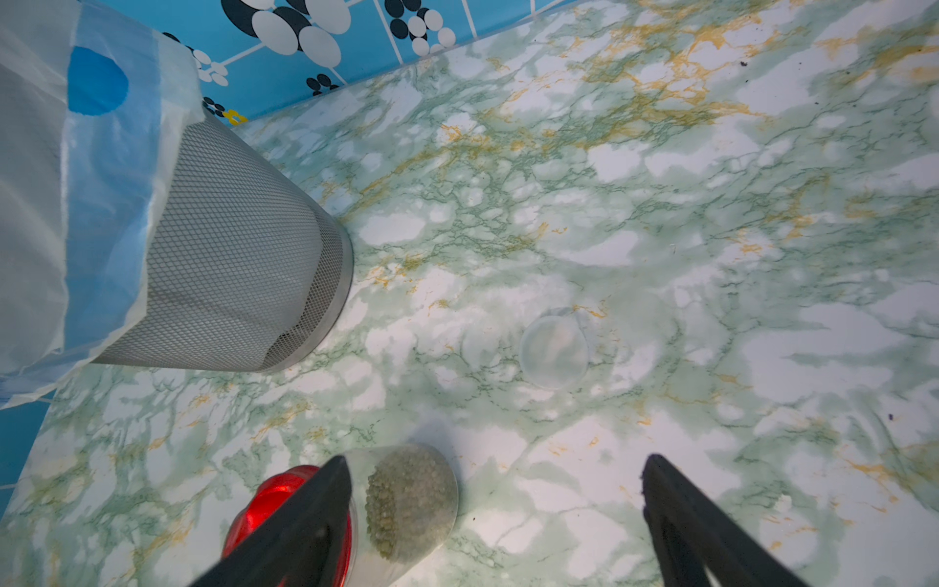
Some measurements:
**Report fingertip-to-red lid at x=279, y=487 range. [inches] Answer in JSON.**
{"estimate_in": 4.7}

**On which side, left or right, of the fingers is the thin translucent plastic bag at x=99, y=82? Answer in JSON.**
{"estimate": "left"}

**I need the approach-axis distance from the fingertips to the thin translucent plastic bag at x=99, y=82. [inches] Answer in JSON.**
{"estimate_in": 3.8}

